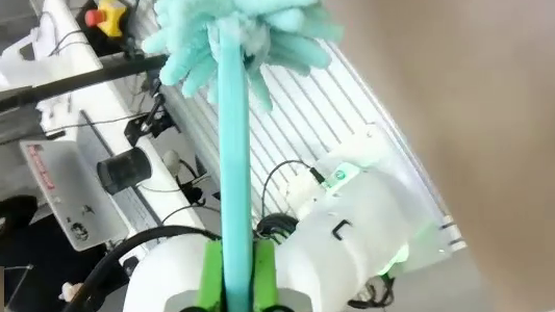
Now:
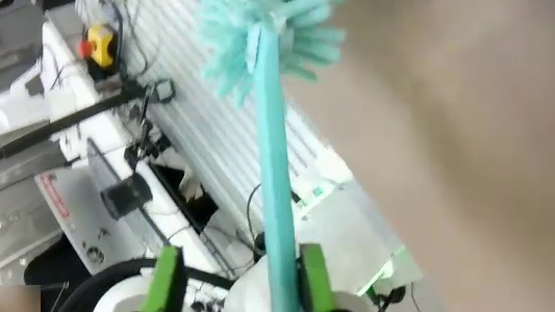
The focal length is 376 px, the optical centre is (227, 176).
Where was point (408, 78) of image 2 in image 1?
[477, 61]
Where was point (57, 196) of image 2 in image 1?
[43, 167]
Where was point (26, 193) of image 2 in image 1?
out of view
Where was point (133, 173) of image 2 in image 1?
[133, 147]
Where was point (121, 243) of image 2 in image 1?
[105, 221]
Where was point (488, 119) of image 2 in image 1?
[539, 101]
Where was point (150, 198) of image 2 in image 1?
[149, 174]
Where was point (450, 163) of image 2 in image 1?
[503, 137]
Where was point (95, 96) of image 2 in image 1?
[99, 65]
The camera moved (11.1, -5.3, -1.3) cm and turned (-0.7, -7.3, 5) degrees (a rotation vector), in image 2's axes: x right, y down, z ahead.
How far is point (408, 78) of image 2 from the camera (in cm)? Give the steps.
Match in image 1: (477, 61)
Lens distortion: too large to triangulate
Depth ≈ 25.9 cm
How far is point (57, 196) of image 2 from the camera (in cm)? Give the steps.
Match in image 1: (43, 167)
Lens distortion: too large to triangulate
Depth ≈ 100.3 cm
